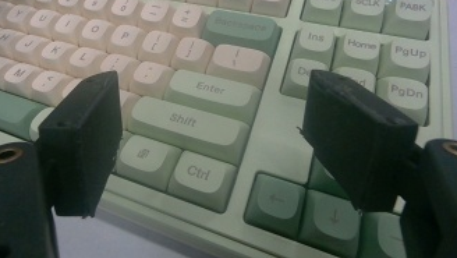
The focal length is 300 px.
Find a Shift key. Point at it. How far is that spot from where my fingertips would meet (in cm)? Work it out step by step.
Where the fingertips would meet: at (215, 111), depth ≈ 11.2 cm
Shift key: at (201, 131), depth ≈ 12.1 cm
Forward = object depth − fingertip depth = 12.1 − 11.2 = 0.9 cm
Right of the fingertips ≈ -0.5 cm
Down from the fingertips ≈ 0.9 cm
Straight-line distance = √(forward² + right² + down²) = √(0.9² + (-0.5)² + 0.9²) = 1.4 cm
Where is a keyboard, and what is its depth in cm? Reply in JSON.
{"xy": [213, 36], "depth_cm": 15.0}
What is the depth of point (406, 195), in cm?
6.6
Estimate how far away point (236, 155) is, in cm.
11.8
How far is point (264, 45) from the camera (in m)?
0.143
